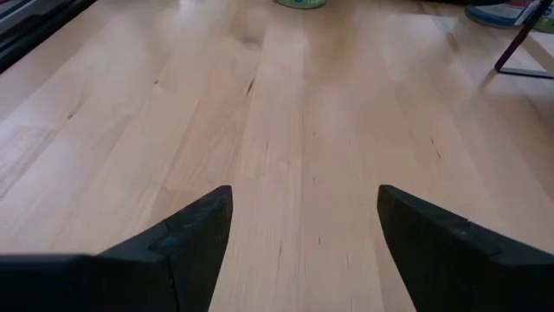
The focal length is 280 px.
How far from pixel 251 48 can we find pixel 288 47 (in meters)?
0.04

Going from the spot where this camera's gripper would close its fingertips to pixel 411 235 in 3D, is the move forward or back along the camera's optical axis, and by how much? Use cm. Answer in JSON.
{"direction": "back", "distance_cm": 2.5}

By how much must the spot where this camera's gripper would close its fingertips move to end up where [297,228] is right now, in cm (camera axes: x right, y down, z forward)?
(0.3, 2.8, 7.2)

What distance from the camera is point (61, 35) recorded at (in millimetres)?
315

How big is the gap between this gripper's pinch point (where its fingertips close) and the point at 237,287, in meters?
0.08

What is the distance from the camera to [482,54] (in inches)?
14.20

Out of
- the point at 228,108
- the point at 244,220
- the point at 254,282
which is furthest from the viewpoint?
the point at 228,108

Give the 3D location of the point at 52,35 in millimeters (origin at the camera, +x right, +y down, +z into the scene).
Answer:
(-252, -135, 313)

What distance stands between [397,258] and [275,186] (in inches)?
4.59

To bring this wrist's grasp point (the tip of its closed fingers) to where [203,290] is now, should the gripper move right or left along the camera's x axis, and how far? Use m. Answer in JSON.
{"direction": "left", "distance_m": 0.031}

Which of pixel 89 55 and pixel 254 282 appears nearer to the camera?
pixel 254 282

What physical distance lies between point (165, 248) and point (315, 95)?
23.6 cm

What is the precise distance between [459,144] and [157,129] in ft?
0.85

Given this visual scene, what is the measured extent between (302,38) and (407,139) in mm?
188

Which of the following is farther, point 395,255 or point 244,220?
point 244,220

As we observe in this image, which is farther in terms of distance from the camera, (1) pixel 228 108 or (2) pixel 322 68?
(2) pixel 322 68

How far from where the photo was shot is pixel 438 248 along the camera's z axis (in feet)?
0.24

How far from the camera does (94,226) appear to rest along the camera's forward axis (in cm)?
17.1

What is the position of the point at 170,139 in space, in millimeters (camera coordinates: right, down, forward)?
(-84, -13, 223)

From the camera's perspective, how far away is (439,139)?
0.815 feet

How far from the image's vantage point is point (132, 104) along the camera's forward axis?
0.25 m

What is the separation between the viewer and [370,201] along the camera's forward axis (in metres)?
0.20

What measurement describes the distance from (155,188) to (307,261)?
0.368ft

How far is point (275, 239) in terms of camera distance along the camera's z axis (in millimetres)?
175

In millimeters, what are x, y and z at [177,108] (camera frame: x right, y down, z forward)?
(-87, -42, 248)

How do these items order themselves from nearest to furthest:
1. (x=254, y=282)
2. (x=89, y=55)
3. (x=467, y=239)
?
(x=467, y=239)
(x=254, y=282)
(x=89, y=55)

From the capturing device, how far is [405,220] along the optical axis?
3.41 inches
